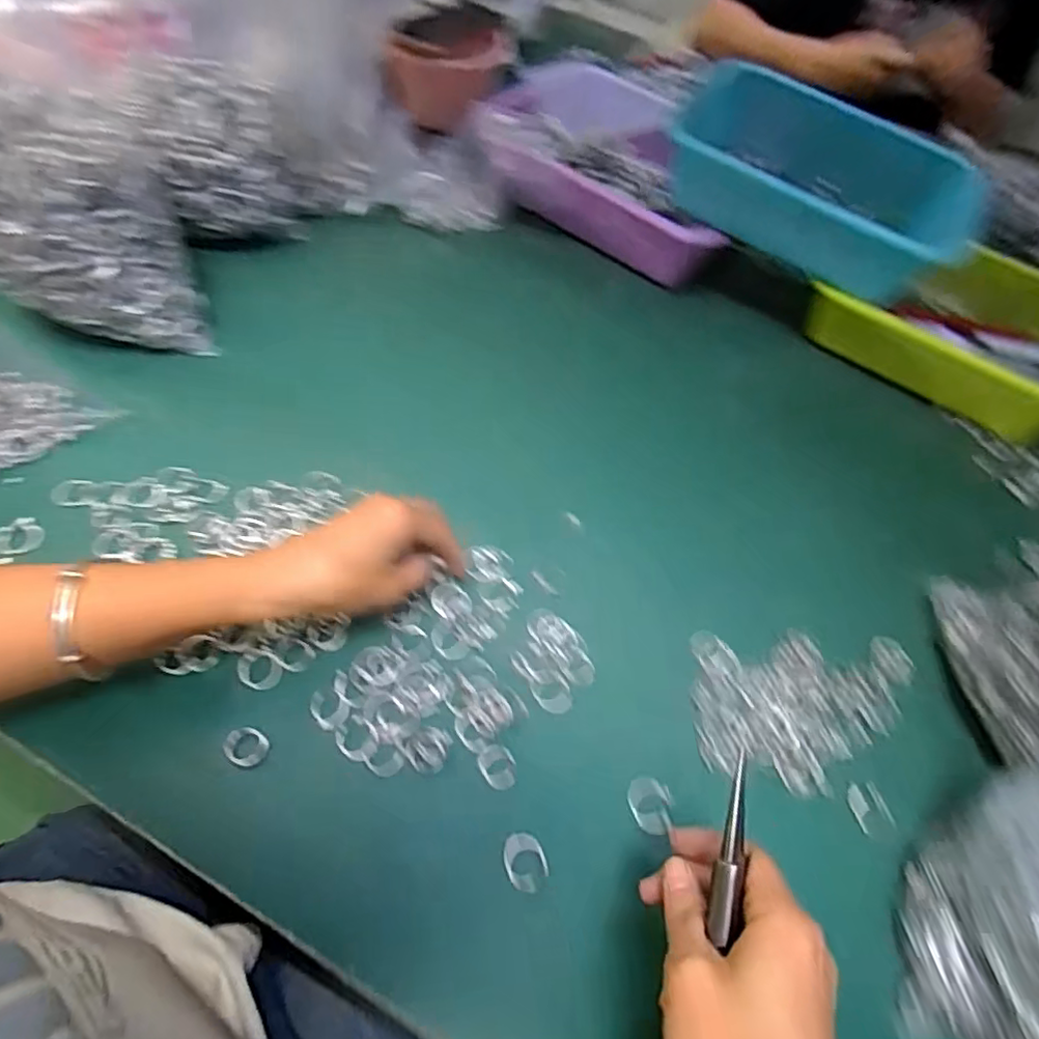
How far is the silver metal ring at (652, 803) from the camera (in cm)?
35.4
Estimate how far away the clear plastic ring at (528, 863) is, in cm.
32.8
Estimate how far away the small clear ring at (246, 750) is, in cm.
35.0
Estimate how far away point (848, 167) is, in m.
0.521
